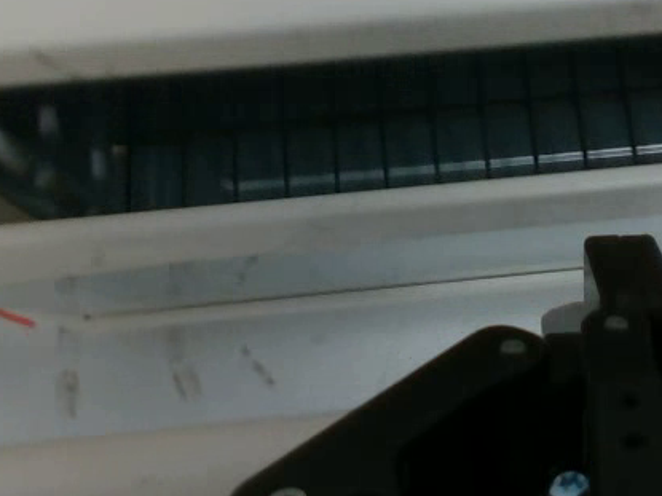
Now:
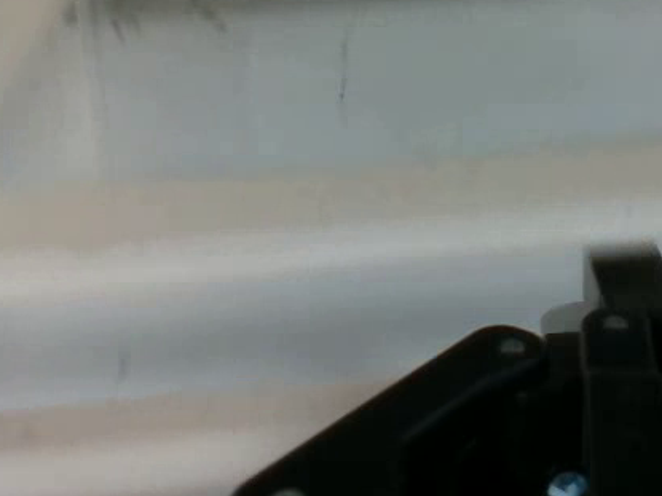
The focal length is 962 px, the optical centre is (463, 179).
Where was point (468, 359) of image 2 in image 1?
on the gripper
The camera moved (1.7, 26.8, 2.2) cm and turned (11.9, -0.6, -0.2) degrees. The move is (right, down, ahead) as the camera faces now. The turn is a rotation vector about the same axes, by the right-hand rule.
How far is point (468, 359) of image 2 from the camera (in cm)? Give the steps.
In image 1: it moves with the camera, so can't triangulate
Depth ≈ 13.9 cm
